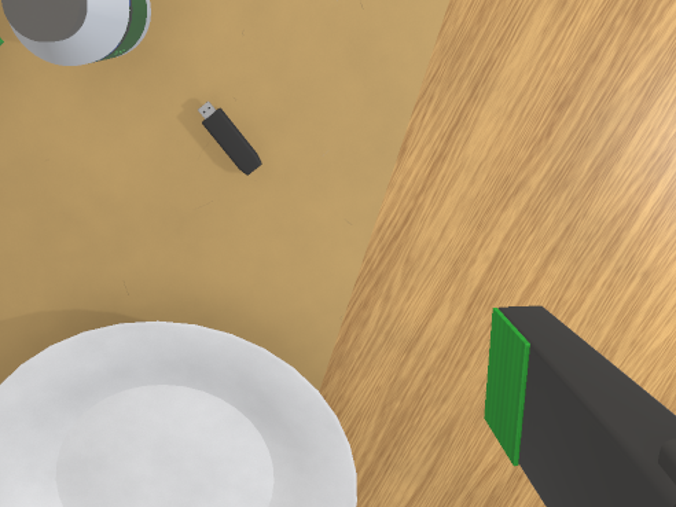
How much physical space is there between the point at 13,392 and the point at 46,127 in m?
0.17

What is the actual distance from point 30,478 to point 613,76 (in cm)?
44.8

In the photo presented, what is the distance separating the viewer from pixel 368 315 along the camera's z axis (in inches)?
17.25

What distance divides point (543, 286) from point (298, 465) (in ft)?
0.66

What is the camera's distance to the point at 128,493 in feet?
1.49

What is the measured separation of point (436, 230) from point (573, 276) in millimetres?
97

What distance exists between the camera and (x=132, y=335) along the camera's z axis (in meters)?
0.40

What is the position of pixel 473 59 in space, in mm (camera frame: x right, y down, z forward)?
(78, -112, 393)

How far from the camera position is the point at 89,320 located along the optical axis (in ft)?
1.36

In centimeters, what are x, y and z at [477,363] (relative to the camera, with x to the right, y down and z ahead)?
(9.2, 7.3, 45.9)

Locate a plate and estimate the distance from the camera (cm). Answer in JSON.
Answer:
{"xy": [158, 456], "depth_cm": 44.7}

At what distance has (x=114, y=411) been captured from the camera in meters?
0.43

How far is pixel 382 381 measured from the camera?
0.46 meters

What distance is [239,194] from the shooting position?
1.311ft

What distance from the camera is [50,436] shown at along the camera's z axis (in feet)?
1.41

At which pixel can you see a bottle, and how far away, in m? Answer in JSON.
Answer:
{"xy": [74, 4], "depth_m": 0.250}

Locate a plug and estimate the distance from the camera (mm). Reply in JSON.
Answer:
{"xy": [230, 139], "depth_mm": 380}
